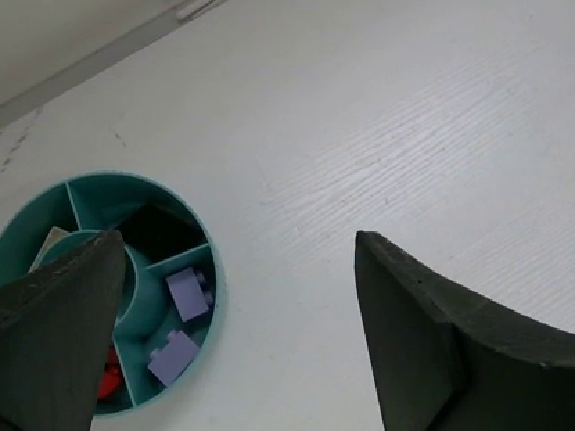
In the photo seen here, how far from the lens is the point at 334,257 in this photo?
16.79 inches

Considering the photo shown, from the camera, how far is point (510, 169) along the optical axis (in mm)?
443

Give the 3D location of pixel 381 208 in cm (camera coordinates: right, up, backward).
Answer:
(7.4, 0.6, -43.6)

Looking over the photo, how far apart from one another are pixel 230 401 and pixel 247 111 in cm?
23.0

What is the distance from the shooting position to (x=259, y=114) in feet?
1.490

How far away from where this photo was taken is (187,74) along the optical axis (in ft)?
1.518

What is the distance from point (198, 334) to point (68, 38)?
0.286 metres

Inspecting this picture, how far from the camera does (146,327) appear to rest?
1.150 ft

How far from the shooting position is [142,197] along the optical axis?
15.11 inches

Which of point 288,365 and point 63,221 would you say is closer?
point 63,221

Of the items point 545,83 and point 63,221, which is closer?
point 63,221

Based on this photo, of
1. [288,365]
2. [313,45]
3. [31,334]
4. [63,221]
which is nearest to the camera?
[31,334]

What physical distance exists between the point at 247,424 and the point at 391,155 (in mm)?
235

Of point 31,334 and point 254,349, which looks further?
point 254,349

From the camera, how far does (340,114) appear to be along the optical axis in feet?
1.490

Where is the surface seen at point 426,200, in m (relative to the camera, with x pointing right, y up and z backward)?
(0.109, 0.013, -0.437)

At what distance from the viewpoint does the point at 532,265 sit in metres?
0.426

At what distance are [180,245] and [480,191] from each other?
23.9 cm

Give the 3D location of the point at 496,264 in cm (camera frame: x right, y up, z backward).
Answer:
(16.0, -3.7, -42.6)

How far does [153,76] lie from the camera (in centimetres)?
46.2

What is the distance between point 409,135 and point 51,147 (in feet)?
0.986

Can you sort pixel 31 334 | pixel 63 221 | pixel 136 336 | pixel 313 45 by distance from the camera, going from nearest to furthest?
1. pixel 31 334
2. pixel 136 336
3. pixel 63 221
4. pixel 313 45

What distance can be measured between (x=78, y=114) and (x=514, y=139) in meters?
0.367
